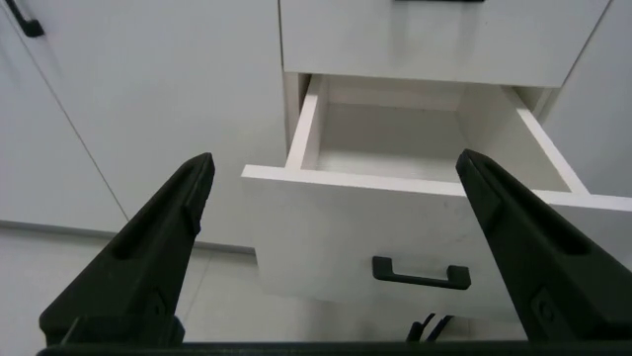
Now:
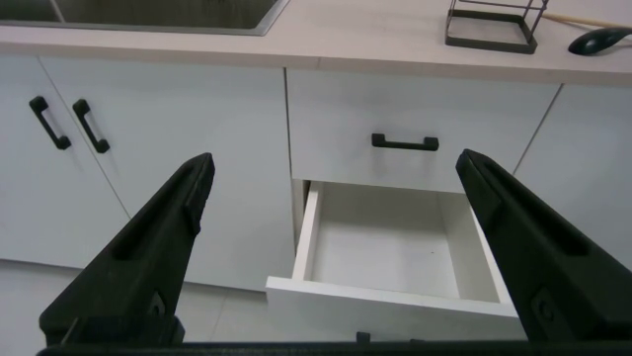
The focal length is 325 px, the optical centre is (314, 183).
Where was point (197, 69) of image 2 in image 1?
out of view
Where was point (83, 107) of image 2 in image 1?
out of view
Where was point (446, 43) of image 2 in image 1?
out of view
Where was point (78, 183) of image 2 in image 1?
[14, 95]
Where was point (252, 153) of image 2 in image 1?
[230, 30]
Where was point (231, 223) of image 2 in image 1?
[209, 148]
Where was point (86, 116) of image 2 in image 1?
out of view
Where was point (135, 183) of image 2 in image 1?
[86, 91]
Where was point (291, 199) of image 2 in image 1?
[284, 105]
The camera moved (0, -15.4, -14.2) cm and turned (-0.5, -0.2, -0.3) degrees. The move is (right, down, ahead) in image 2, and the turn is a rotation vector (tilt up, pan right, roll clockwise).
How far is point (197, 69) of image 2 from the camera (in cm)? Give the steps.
Same point in image 1: out of view, so can't triangulate
Depth ≈ 47.4 cm
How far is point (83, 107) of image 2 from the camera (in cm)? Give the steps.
Same point in image 1: out of view, so can't triangulate
Depth ≈ 53.8 cm
